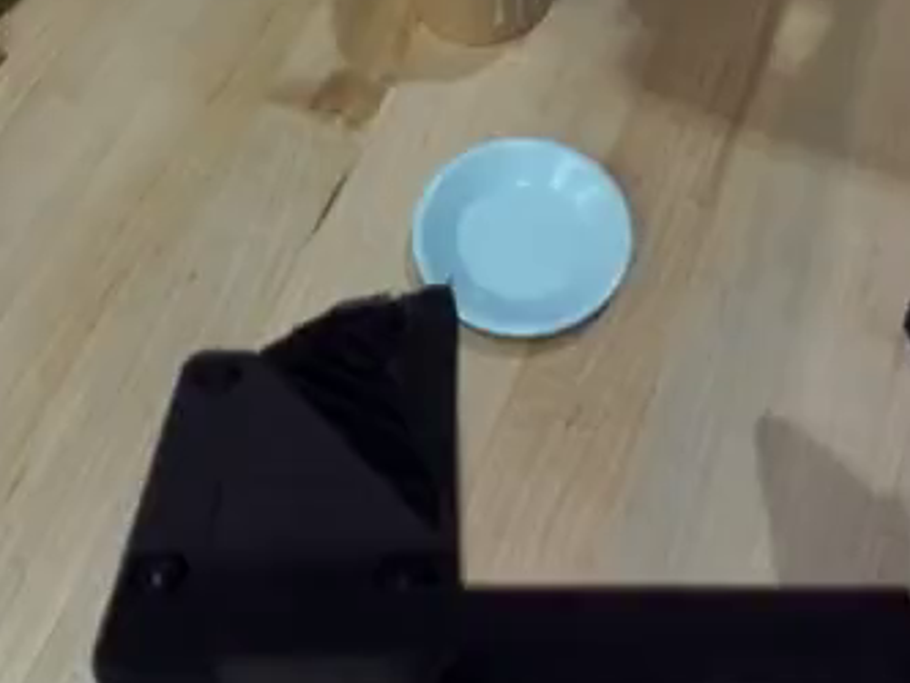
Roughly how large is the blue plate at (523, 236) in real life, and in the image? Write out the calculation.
Real span: about 7.9 cm
Opposite edges: (411, 237), (632, 237)
Span in pixels = 632 - 411 = 221 px
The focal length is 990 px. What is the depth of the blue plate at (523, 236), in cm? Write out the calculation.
Depth = focal length * real span / span in pixels = 990 * 7.9 / 221 = 35.4 cm
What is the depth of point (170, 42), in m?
0.414
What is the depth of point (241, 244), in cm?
37.1
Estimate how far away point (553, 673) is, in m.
0.089
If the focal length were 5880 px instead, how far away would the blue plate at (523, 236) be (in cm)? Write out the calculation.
Depth = focal length * real span / span in pixels = 5880 * 7.9 / 221 = 210.2 cm
